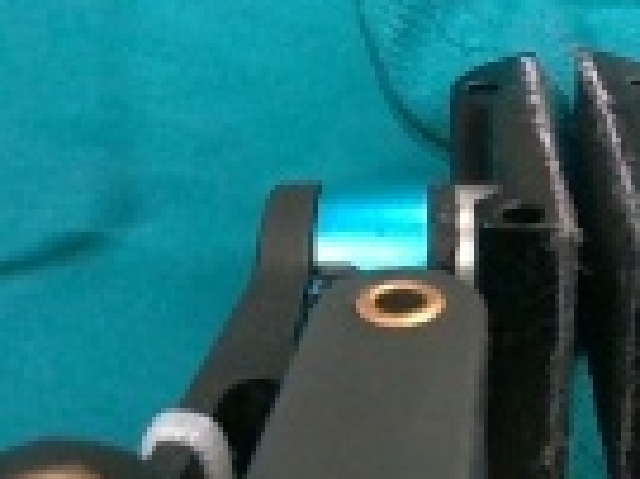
Q1. depth of the point at x=173, y=315
A1. Maybe 18.7 centimeters.

Q2. depth of the point at x=206, y=64
A2. Maybe 22.1 centimeters.

Q3. depth of the point at x=187, y=68
A3. Maybe 22.0 centimeters.

Q4. depth of the point at x=519, y=457
A4. Maybe 9.6 centimeters.

Q5. depth of the point at x=135, y=35
A5. Maybe 22.7 centimeters.

Q6. depth of the point at x=324, y=106
A6. Maybe 21.0 centimeters.

Q7. Determine the distance from the point at x=187, y=68 to the point at x=139, y=277.
A7. That's roughly 5.1 centimeters.

